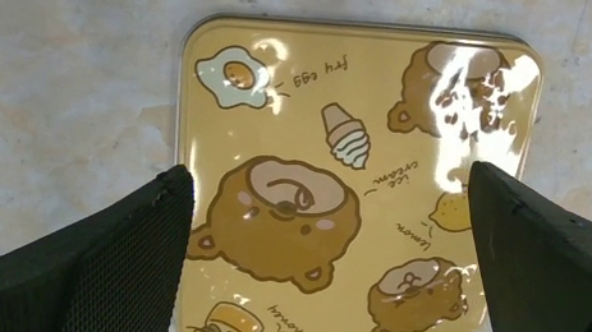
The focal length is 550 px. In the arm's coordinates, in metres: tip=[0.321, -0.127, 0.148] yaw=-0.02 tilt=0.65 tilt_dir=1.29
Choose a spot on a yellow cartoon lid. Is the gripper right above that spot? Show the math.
Yellow cartoon lid: at (343, 118)
Where the gripper would land: (283, 87)
Offset right in the image ≈ 0.029 m
Offset up in the image ≈ -0.016 m
Image right, in the arm's axes = (cos(yaw), sin(yaw)) = (cos(-0.02), sin(-0.02)) = (1.000, -0.020)
Image up, in the arm's axes = (-sin(yaw), cos(yaw)) = (0.020, 1.000)
Move = offset right × image right + offset up × image up = 0.029 × (1.000, -0.020) + (-0.016) × (0.020, 1.000) = (0.029, -0.017) m
New position = tip + move = (0.321, -0.127) + (0.029, -0.017) = (0.350, -0.144) m
Length of the move = √(0.029² + (-0.017)²) = 0.034 m
Lined up (within 0.02 m)? 0.034 ≥ 0.02, so no
